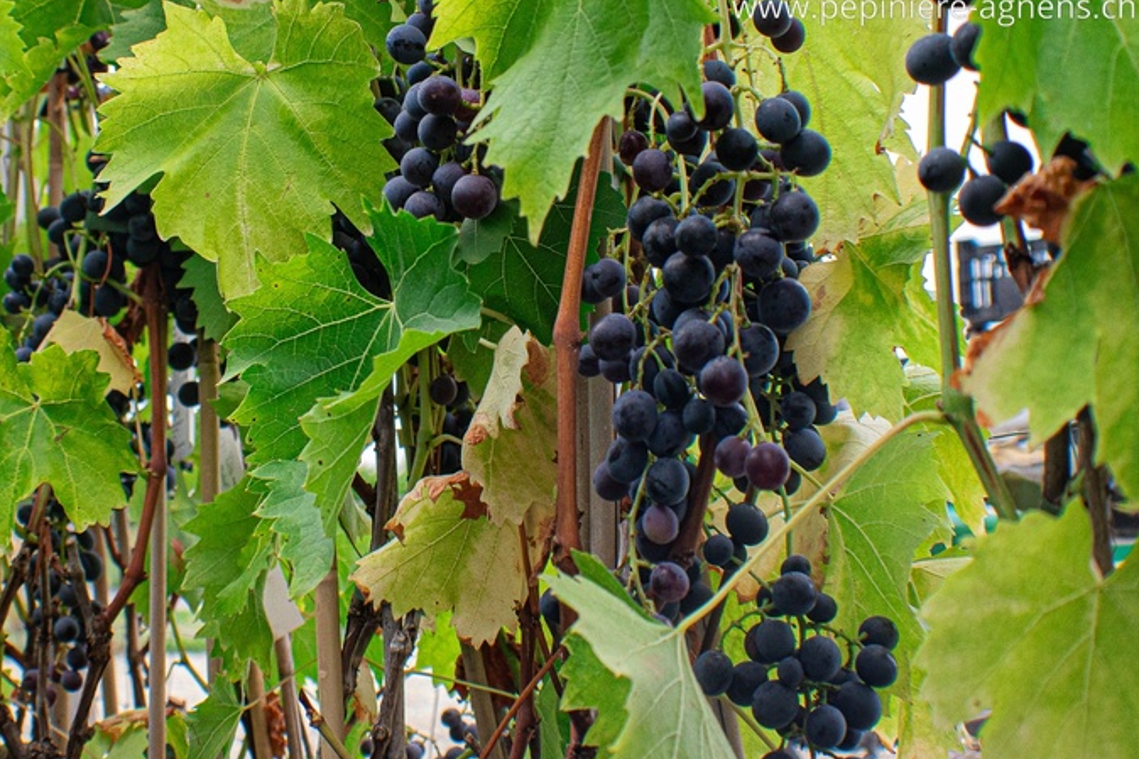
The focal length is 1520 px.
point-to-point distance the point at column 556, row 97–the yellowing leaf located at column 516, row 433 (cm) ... 13.2
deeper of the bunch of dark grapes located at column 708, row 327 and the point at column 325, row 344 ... point at column 325, row 344
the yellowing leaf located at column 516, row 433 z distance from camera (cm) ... 51.5
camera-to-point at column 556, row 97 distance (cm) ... 43.7
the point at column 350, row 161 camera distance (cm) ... 59.5
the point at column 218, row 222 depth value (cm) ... 60.6
